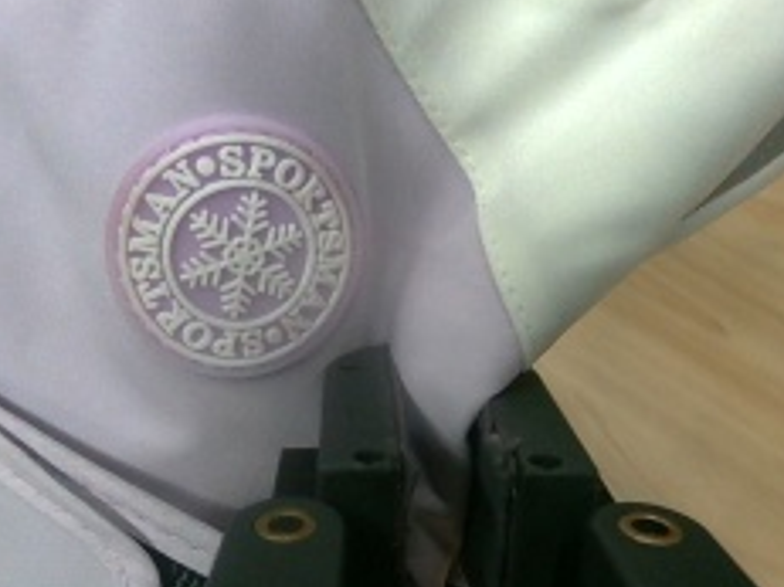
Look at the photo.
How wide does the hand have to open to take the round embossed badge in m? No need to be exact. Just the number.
0.03

